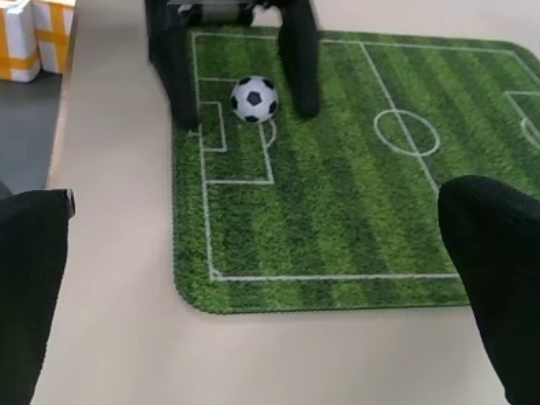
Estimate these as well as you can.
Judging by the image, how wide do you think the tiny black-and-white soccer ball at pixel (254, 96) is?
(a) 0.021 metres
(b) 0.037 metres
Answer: (a)
